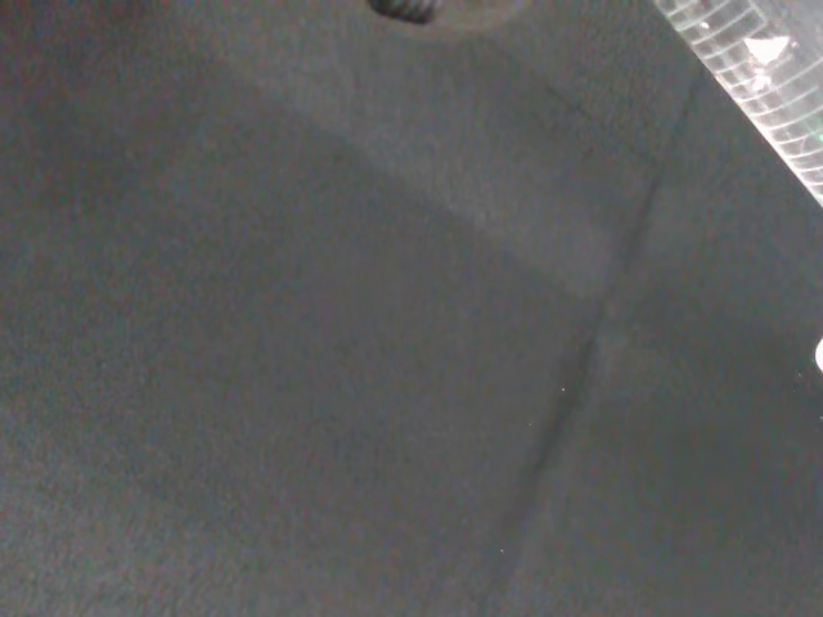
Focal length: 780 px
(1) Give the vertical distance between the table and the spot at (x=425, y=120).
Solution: 0.000 meters.
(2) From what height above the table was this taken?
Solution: 0.252 meters.
